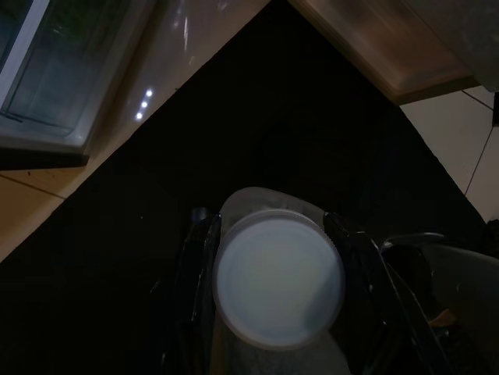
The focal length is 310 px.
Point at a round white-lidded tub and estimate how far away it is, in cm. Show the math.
Location: (277, 275)
Opposite edges: (278, 209), (278, 349)
Apparent span = 349 − 209 = 140 px
Real span ≈ 3.5 cm
Depth = focal length × real span / apparent span = 310 × 3.5 / 140 = 7.8 cm
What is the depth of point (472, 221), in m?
0.774
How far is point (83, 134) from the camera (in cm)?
45.2
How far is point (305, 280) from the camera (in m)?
0.081
